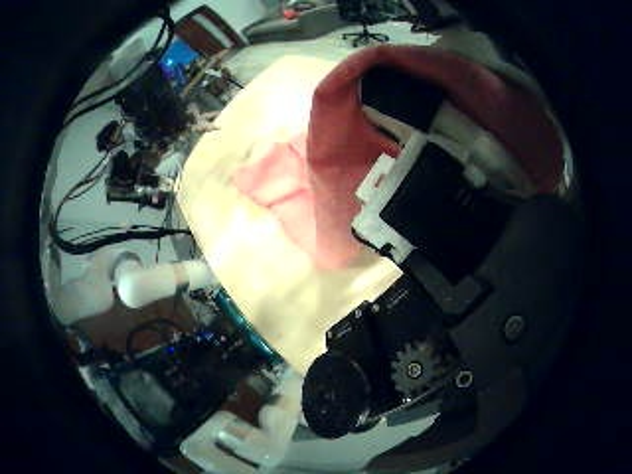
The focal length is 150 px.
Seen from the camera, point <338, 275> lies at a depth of 29.3 cm.
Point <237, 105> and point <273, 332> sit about 75.2 cm from each other.
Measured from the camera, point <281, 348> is 32.5 cm away.
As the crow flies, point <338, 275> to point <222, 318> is 50.6 cm.
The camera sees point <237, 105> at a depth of 40.3 cm.
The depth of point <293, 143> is 28.8 cm.
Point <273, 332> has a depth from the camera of 33.2 cm.
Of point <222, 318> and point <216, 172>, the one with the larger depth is point <222, 318>.
